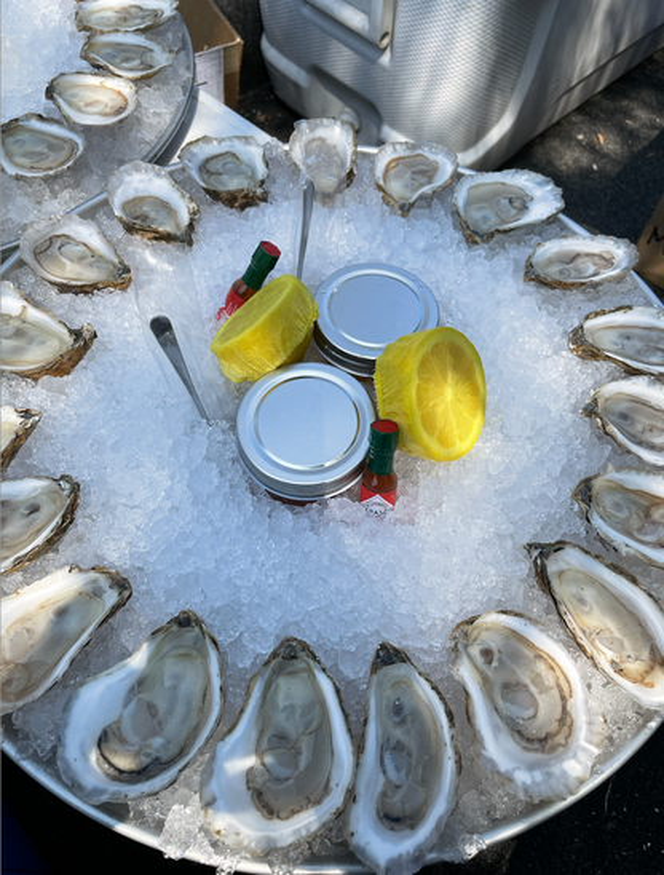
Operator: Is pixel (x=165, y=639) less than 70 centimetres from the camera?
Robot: Yes.
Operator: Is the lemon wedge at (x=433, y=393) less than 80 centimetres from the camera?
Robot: Yes.
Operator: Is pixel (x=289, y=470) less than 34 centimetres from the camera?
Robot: No.
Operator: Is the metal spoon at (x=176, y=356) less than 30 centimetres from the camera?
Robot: No.
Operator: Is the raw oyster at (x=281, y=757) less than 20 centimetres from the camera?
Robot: No.
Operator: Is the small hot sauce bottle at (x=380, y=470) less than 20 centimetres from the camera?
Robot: No.
